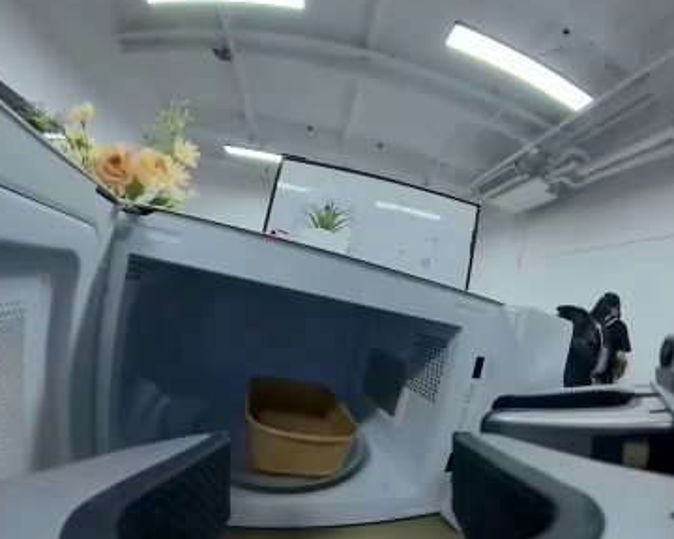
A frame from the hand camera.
In terms of distance to the camera, which is greater: the surface at x=394, y=244 or the food container at x=300, y=427? -> I think the surface at x=394, y=244.
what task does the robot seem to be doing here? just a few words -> putting a container in or taking it out of a microwave
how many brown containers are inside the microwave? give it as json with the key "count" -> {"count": 1}
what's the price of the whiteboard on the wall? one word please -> unknown
